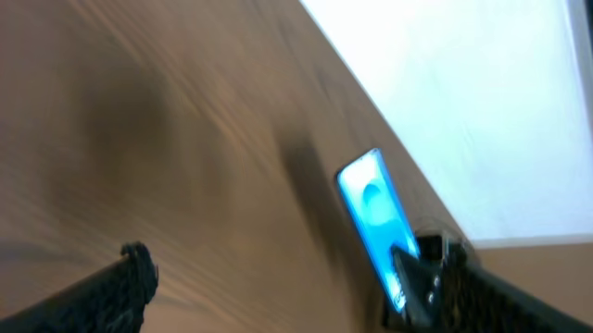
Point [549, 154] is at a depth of 26.7 in.
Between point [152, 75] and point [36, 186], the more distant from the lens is point [152, 75].
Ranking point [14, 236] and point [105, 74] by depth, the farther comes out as point [105, 74].
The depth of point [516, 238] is 37.9 in.
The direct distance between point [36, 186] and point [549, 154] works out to 35.3 in.
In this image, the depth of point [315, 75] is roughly 21.3 in.
